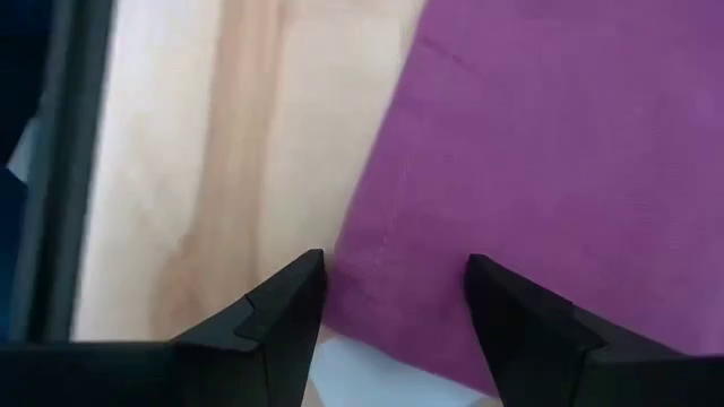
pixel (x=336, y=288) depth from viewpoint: 10.8 cm.
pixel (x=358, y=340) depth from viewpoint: 10.6 cm.
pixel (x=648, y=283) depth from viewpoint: 10.4 cm.
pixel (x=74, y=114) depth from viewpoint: 11.7 cm.
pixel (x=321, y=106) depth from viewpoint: 11.4 cm.
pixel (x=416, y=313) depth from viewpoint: 10.6 cm.
